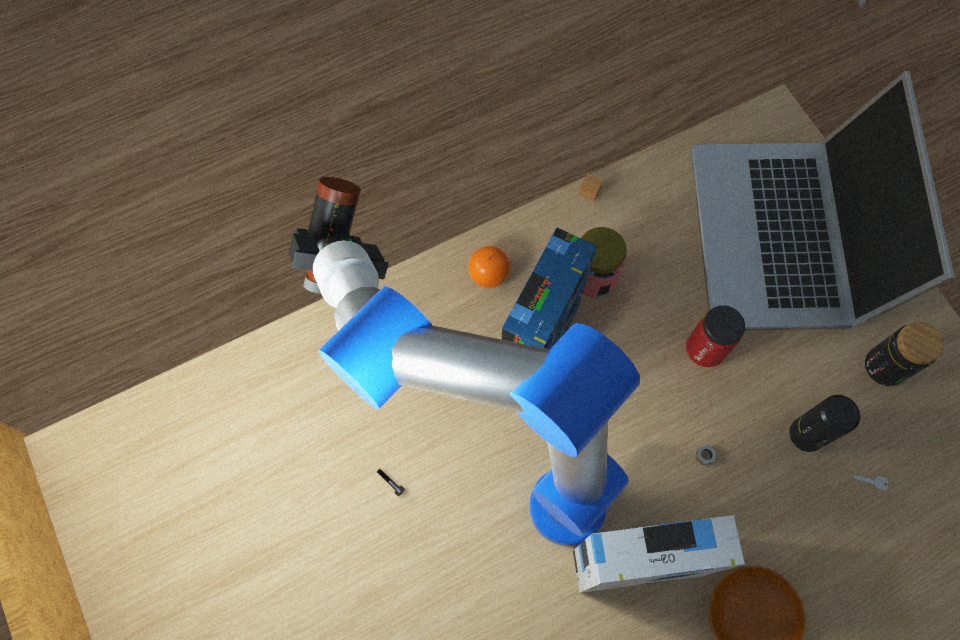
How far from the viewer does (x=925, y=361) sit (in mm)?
1202

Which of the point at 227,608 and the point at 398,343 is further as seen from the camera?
the point at 227,608

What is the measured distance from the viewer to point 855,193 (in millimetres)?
1352

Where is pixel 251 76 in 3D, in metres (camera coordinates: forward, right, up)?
(2.284, -0.602, 0.641)

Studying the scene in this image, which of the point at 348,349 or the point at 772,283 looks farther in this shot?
the point at 772,283

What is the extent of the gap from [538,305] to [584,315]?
0.835 feet

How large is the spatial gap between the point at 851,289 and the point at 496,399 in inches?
31.53

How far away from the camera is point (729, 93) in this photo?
7.433ft

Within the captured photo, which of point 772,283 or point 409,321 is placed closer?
point 409,321

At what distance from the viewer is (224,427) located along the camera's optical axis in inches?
50.92

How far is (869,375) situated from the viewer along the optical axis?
1.314 metres

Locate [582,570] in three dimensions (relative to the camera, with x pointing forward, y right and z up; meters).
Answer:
(1.148, 0.136, -0.332)

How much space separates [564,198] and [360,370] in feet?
2.352

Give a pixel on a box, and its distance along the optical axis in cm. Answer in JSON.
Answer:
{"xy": [551, 292], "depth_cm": 112.2}

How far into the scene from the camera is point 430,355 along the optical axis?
0.797 meters

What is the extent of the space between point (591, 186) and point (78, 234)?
1.372 m

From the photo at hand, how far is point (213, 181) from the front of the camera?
7.142 ft

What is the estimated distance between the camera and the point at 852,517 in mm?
1248
